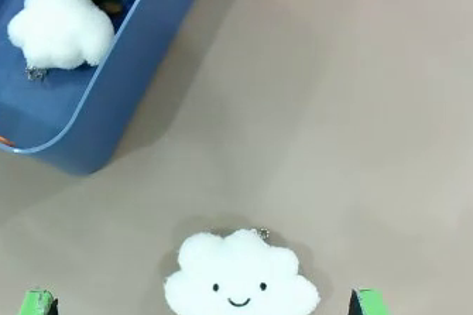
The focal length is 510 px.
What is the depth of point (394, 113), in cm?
38.1
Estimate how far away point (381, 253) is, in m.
0.36
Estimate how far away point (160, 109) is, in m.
0.42
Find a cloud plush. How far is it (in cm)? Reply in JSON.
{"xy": [237, 283], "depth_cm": 33.2}
